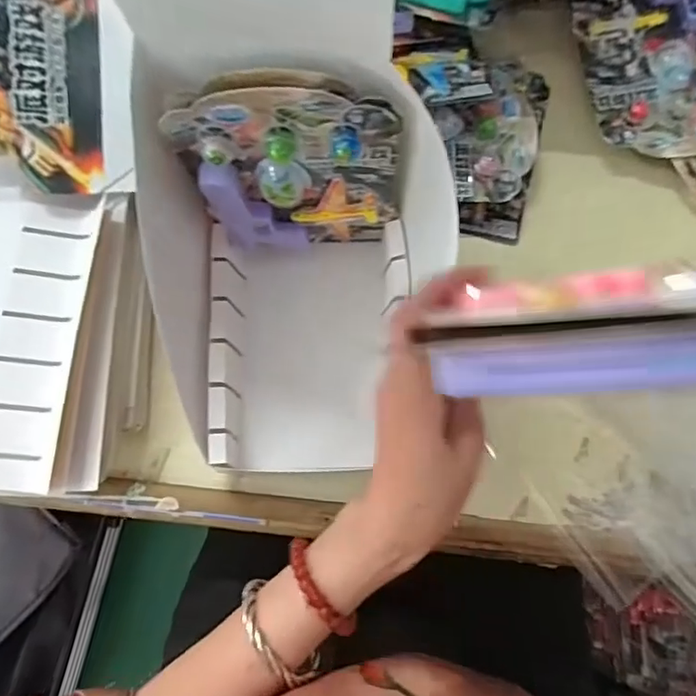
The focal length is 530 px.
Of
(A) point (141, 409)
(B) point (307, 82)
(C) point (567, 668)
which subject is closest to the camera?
(B) point (307, 82)

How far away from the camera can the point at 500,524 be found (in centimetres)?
40.1

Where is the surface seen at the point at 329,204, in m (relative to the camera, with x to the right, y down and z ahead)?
(-0.014, -0.107, 0.397)

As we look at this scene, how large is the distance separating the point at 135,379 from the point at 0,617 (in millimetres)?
772

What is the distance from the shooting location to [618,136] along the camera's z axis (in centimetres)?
47.5

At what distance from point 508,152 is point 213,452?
1.173ft

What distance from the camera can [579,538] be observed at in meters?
0.395

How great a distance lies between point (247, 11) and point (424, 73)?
29.1 centimetres

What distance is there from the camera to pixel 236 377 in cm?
44.0

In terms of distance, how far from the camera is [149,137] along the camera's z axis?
12.80 inches

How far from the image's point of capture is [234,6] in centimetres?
60.1

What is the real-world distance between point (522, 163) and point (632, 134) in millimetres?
106

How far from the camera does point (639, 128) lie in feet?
1.560

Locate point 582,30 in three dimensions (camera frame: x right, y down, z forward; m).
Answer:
(0.219, -0.296, 0.496)

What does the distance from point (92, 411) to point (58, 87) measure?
0.867 feet

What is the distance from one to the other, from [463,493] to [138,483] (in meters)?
0.278

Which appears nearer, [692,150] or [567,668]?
[692,150]

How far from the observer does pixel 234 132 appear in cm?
32.5

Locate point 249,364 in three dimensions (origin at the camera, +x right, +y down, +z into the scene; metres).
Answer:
(-0.082, 0.013, 0.445)

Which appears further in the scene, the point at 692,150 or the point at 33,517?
the point at 33,517

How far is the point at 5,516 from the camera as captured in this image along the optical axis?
0.915 metres

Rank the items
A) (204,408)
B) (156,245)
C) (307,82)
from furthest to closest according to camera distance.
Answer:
(204,408)
(156,245)
(307,82)

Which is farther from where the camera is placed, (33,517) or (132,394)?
(33,517)
